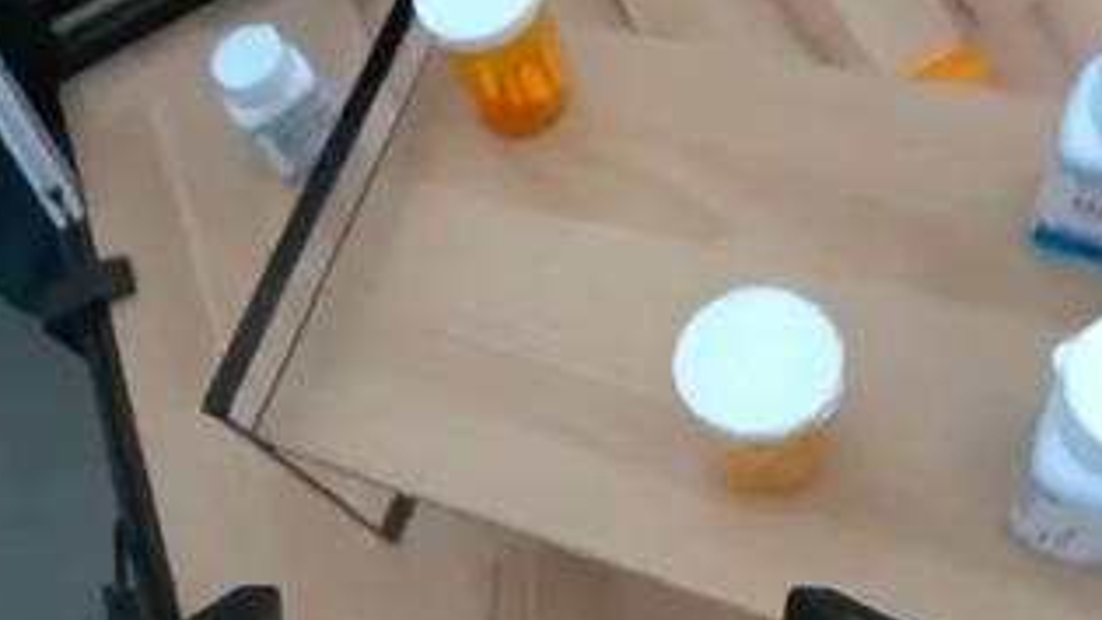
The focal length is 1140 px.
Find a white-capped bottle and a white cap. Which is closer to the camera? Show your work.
White-capped bottle: pixel (281, 106), depth ~ 59.3 cm
White cap: pixel (764, 345), depth ~ 30.8 cm
Compare the depths: 30.8 < 59.3
Answer: white cap
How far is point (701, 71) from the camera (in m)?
0.422
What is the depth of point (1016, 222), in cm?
36.8
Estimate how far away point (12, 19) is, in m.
0.690
